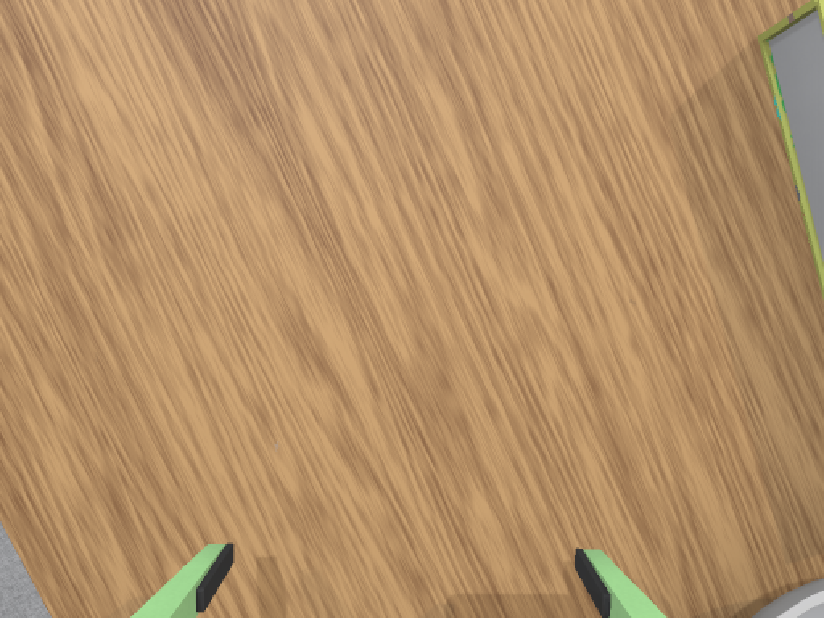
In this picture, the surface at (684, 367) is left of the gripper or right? Right
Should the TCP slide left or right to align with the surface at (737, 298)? Right
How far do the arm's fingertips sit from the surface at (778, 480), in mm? 117 mm
